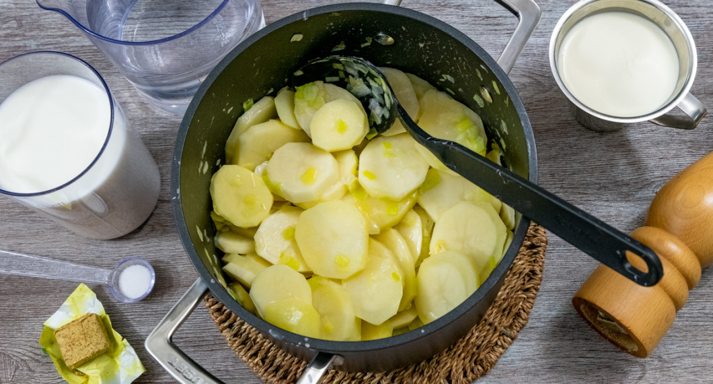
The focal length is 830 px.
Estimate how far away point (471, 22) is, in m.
0.65
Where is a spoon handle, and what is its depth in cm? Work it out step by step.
Position in the image: (543, 208)
Edge pixels: (395, 106), (661, 275)
Apparent span = sqrt((661 - 395)^2 + (275 - 106)^2) = 315 px
True span ≈ 16.5 cm
Distance = focal length * true span / apparent span = 830 * 16.5 / 315 = 43.5 cm
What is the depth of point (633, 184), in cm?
60.7
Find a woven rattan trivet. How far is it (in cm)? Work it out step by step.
Position in the image: (427, 370)
Edge pixels: (247, 364), (527, 313)
Apparent span = sqrt((527 - 247)^2 + (364 - 313)^2) = 285 px
True span ≈ 18.7 cm
Distance = focal length * true span / apparent span = 830 * 18.7 / 285 = 54.5 cm
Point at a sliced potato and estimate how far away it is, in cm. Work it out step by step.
Position in the image: (377, 285)
Edge pixels: (362, 331), (382, 244)
Apparent span = sqrt((382 - 362)^2 + (331 - 244)^2) = 89 px
True span ≈ 5.5 cm
Distance = focal length * true span / apparent span = 830 * 5.5 / 89 = 51.3 cm
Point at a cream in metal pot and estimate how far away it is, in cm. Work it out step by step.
Position in the image: (618, 64)
Edge pixels: (559, 47), (675, 80)
Apparent span = sqrt((675 - 559)^2 + (80 - 47)^2) = 121 px
True span ≈ 8.5 cm
Distance = focal length * true span / apparent span = 830 * 8.5 / 121 = 58.3 cm
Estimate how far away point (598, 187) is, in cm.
60.6
